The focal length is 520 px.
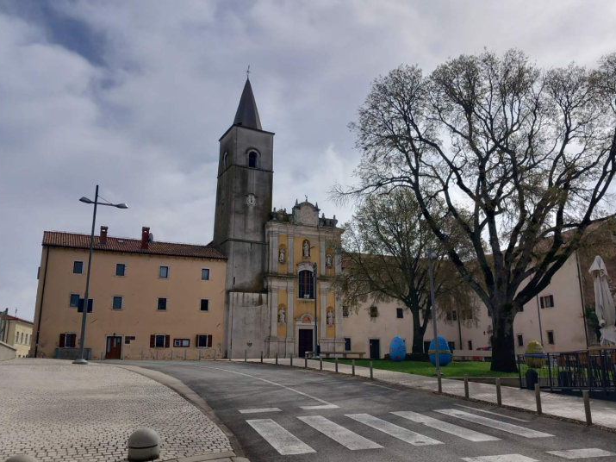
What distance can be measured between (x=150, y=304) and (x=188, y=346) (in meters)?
4.61

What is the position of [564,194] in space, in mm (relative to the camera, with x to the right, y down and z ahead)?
(10592, -1510, 21294)

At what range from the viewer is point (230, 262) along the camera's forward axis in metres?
46.8

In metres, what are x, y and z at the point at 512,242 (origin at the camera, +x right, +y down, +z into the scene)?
(9.06, 0.52, 22.97)

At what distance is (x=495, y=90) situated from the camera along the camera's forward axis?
949 inches

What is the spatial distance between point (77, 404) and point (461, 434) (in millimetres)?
8920

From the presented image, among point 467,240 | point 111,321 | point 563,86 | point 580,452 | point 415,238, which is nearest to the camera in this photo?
point 580,452

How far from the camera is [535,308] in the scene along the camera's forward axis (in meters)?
44.6

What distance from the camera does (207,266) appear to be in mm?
45900

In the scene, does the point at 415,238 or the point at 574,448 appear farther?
the point at 415,238

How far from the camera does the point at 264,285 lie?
47.7m

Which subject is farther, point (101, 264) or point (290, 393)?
point (101, 264)

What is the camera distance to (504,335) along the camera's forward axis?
23.2 meters

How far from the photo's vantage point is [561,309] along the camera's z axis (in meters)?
41.3

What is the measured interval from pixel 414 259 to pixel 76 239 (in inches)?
1053

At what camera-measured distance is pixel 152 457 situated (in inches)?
303

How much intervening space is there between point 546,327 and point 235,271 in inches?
1060

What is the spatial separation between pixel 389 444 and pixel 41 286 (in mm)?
37017

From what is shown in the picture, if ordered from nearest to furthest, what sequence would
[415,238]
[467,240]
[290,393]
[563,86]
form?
[290,393] → [563,86] → [467,240] → [415,238]

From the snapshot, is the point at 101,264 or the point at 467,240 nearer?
the point at 467,240

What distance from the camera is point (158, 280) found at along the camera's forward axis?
144 feet

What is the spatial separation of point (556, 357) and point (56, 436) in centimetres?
1522

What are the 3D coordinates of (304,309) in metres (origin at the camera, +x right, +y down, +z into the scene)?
(-0.30, 7.16, 48.13)
